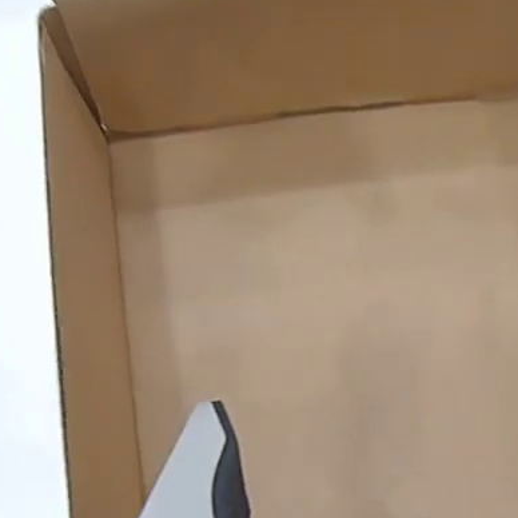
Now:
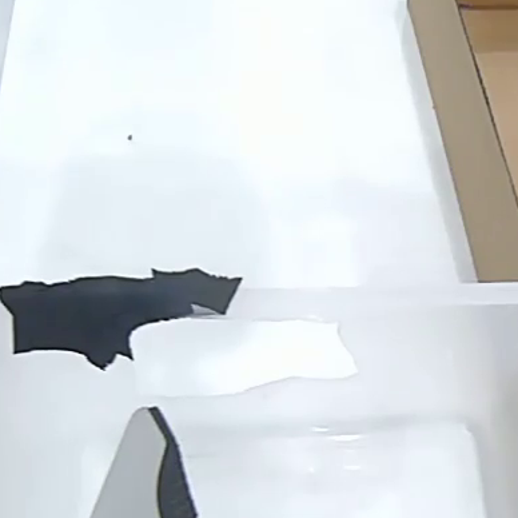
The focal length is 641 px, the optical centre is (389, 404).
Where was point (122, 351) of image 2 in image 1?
out of view
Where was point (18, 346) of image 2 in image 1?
out of view
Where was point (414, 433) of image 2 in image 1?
out of view
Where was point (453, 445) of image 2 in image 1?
out of view
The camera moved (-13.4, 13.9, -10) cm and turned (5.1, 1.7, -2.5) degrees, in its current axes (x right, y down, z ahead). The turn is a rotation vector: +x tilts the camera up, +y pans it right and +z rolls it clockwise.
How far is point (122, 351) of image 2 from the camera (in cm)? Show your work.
In image 1: out of view, so can't triangulate
Depth by eye ≈ 19.8 cm
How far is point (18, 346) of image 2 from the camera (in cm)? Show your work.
In image 1: out of view, so can't triangulate
Depth by eye ≈ 18.8 cm
